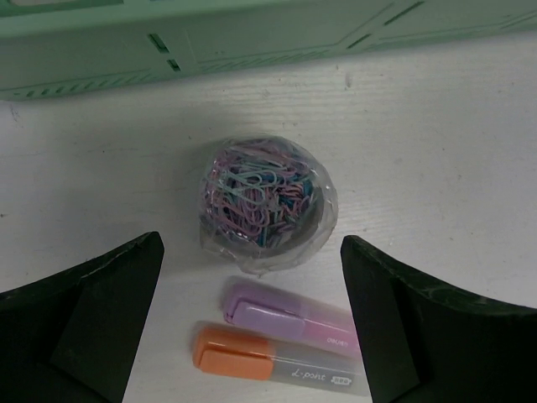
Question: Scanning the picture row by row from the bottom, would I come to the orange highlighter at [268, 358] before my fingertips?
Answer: Yes.

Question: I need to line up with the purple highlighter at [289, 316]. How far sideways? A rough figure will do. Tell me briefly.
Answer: Probably 2 cm right.

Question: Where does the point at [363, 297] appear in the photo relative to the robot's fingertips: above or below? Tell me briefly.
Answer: In the photo, the point at [363, 297] is below the robot's fingertips.

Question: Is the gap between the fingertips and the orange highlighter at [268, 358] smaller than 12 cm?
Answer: yes

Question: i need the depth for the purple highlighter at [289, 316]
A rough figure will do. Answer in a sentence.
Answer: I'd say 18 cm.

